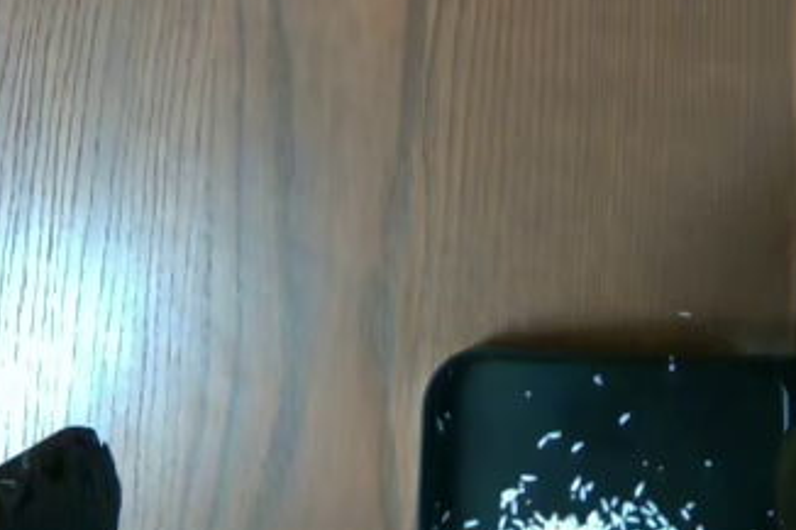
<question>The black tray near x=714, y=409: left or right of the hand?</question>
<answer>right</answer>
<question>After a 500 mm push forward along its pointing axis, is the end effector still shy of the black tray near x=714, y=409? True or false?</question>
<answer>false</answer>
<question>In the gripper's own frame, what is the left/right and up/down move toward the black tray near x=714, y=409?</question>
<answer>129 mm right, 184 mm down</answer>
